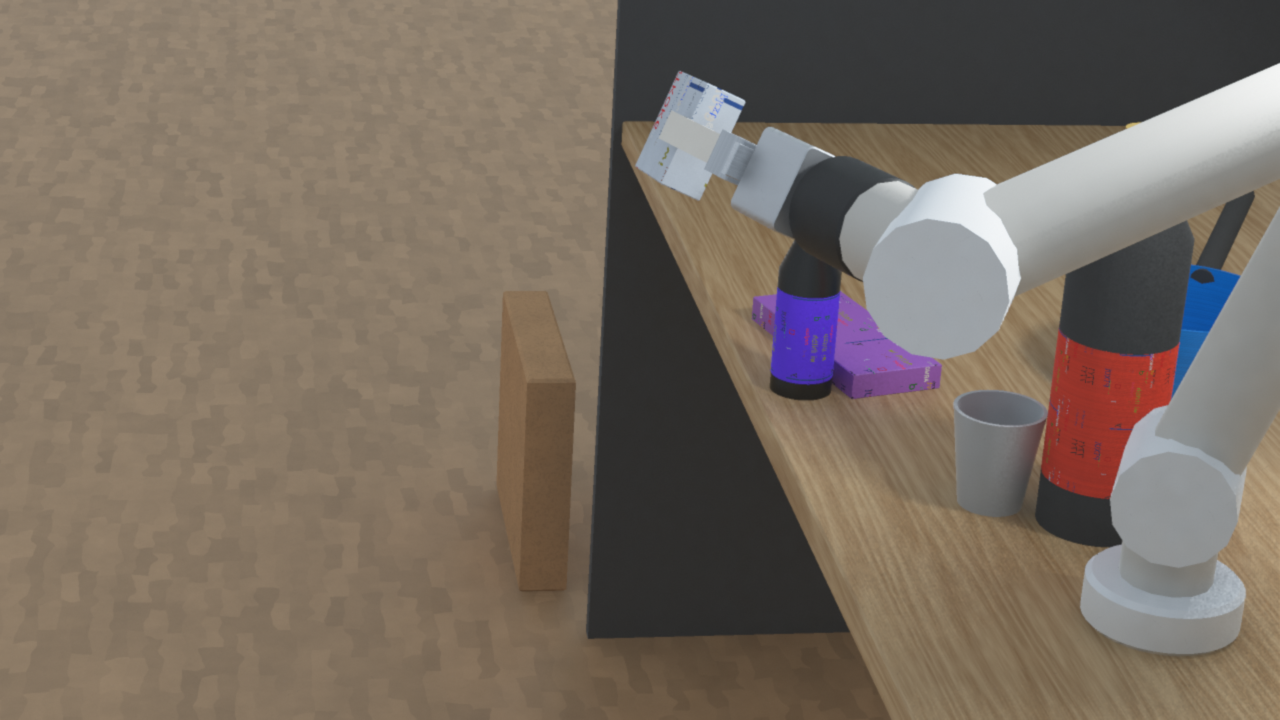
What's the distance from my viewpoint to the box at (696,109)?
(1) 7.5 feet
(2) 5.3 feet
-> 2
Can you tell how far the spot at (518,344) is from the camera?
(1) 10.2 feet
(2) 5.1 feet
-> 1
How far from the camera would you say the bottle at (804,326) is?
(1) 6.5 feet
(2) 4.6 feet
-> 1
